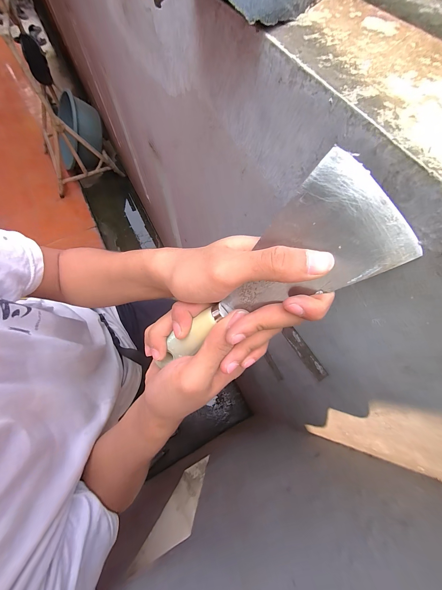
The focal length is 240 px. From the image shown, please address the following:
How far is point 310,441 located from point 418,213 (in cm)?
42.7

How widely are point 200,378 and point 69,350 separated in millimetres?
252

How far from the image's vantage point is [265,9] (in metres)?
0.152

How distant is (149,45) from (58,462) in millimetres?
562

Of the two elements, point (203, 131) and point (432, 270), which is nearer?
point (432, 270)

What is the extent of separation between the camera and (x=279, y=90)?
0.549 ft

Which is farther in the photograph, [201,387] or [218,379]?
[218,379]

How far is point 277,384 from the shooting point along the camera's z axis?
50.8cm

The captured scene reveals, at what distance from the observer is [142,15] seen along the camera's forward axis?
336 mm

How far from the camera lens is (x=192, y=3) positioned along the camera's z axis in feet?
0.710

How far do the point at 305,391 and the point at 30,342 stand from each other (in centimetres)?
37.9

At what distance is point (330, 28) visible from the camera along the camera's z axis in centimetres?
15.9

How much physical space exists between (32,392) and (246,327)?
9.83 inches

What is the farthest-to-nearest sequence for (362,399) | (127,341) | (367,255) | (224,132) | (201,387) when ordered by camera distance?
(127,341), (224,132), (362,399), (201,387), (367,255)

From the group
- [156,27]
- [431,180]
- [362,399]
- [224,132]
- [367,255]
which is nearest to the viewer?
[431,180]

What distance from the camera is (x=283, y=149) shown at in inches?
7.52

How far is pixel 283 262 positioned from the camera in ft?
0.458

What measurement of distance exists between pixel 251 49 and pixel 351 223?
0.498ft

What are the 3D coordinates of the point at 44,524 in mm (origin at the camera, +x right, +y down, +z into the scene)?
(-156, 203, 216)

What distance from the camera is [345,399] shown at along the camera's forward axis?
0.275 m

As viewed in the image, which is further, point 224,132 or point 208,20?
point 224,132

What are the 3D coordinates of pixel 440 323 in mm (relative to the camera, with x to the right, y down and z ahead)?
(120, 16, 133)

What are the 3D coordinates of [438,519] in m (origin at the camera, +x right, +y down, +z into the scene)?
(0.142, 0.146, 0.159)
